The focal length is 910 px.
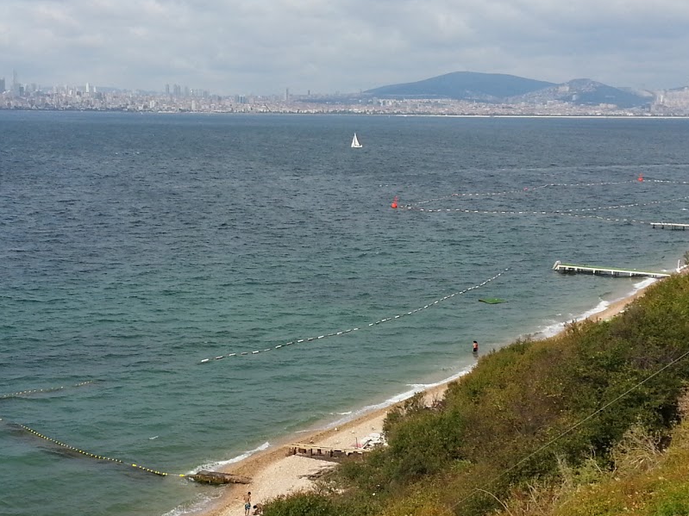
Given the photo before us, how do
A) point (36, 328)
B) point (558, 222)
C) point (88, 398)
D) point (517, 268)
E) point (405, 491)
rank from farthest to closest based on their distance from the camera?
point (558, 222) → point (517, 268) → point (36, 328) → point (88, 398) → point (405, 491)

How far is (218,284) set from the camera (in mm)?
51398

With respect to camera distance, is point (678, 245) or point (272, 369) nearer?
point (272, 369)

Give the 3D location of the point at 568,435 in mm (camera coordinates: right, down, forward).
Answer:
(4384, 3491, 17837)

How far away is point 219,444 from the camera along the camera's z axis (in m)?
30.2

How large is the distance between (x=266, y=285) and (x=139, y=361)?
1519 cm

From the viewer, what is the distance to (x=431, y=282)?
54.6 meters

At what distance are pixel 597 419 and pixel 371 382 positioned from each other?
62.1 ft

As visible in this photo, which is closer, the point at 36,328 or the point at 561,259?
the point at 36,328

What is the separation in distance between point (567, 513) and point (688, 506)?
1.94m

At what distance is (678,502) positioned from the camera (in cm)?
1069

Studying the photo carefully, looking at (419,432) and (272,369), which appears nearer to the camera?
(419,432)

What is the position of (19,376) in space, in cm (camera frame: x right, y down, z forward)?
(-1258, 458, 3463)

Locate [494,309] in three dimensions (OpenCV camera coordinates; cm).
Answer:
(790, 277, 4825)

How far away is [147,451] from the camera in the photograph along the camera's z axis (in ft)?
95.4

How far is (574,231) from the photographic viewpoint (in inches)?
2990

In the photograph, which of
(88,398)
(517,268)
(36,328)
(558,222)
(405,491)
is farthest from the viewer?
(558,222)

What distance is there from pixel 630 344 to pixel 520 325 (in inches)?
955

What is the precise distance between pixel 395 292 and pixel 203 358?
1611 cm

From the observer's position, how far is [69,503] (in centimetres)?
2531

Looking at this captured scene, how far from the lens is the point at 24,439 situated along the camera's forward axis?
95.2ft

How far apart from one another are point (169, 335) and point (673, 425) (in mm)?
27223

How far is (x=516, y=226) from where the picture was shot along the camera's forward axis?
256 feet
